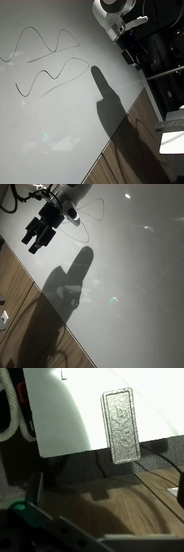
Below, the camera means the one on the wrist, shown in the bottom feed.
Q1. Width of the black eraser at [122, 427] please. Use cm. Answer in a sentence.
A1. The estimated width of the black eraser at [122, 427] is 5.4 cm.

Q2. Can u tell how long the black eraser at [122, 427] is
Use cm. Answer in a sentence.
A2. Lengthwise, the black eraser at [122, 427] comes in at around 12.8 cm.

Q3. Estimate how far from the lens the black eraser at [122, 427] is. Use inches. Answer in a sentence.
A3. Measured from the camera, the black eraser at [122, 427] is 17.4 in away.

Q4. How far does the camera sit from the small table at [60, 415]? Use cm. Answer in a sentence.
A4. The range from the camera to the small table at [60, 415] is 45.0 cm.

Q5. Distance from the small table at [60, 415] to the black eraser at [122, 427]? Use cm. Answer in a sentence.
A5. The straight-line distance between the black eraser at [122, 427] and the small table at [60, 415] is 11.2 cm.

